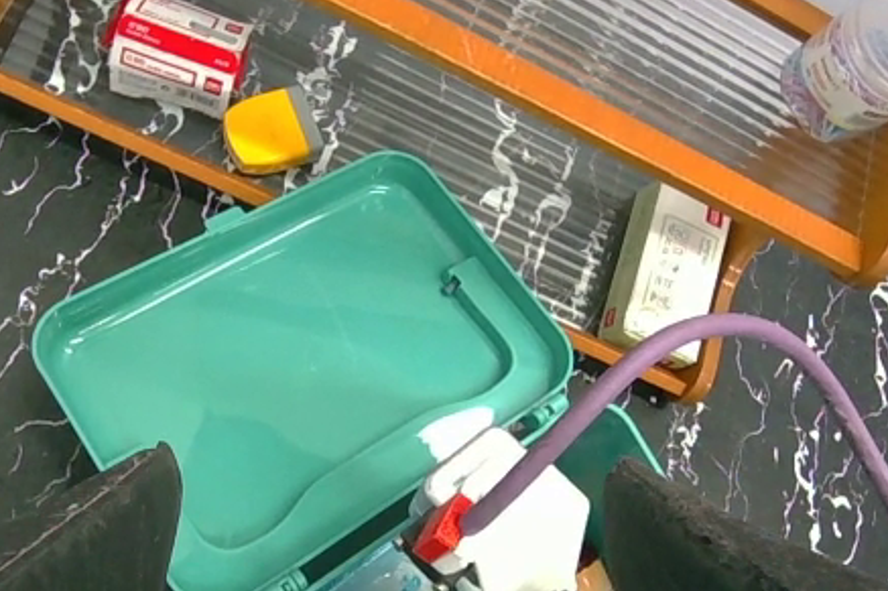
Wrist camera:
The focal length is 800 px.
1. Would the plastic cup sit on the left once the photo is rotated through 180 degrees?
yes
2. Scanning the photo from right to left, which object comes up first: the lid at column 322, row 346 or the plastic cup?
the plastic cup
3. Where should a text box go to avoid covering the white box at column 669, row 260, left or right?
left
4. With scissors working down from the picture's top, which of the lid or the plastic cup do they reach first?
the plastic cup
5. If this photo were flipped upside down, would the plastic cup appear below the lid?
yes
6. Which way should the white box at column 669, row 260 be pushed to move it toward the nearest side edge of the photo, left or right?
right
